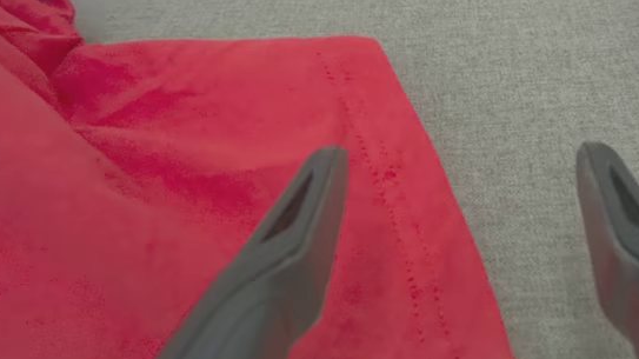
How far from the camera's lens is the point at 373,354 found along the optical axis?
0.412 ft

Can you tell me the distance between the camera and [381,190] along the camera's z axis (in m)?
0.15

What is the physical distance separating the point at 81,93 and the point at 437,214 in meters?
0.13

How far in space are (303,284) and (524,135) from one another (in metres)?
0.10

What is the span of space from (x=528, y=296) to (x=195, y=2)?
0.19 meters

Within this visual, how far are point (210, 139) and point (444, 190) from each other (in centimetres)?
7.4

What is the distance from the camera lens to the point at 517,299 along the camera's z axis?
0.426 feet

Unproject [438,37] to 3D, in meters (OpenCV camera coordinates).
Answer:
(0.042, -0.052, 0.205)

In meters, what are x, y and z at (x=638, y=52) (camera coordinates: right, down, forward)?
(0.107, -0.043, 0.175)

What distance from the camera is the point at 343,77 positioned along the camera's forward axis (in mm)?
190

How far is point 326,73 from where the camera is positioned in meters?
0.19

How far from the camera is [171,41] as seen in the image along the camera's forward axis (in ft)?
0.73

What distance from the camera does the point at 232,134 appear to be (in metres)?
0.18

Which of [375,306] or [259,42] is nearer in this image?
[375,306]

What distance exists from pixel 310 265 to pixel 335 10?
16.3 cm

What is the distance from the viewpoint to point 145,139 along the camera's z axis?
0.617 feet

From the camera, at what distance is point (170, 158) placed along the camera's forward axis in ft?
0.59

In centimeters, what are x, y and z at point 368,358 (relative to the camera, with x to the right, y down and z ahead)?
(1.1, 3.7, 12.5)
